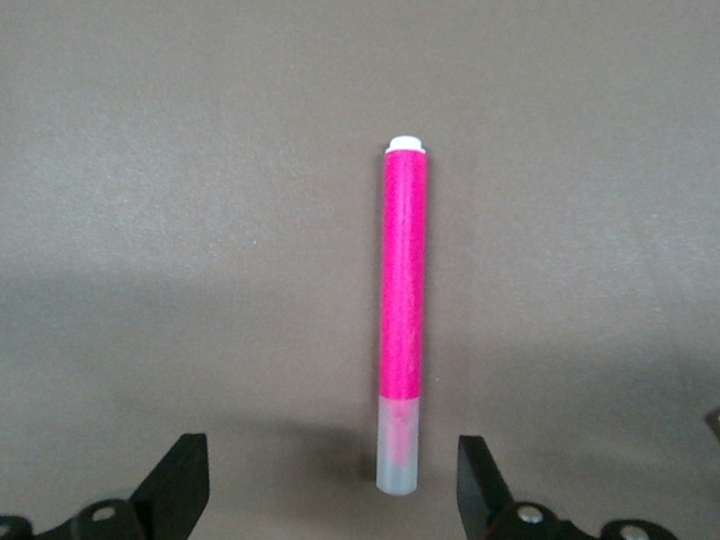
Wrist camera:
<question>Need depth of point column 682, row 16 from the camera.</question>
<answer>0.191 m</answer>
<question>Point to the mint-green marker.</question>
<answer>No mint-green marker in view</answer>
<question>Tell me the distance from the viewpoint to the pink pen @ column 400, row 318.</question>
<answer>0.188 m</answer>
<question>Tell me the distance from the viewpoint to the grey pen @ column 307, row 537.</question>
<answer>Not in the image</answer>
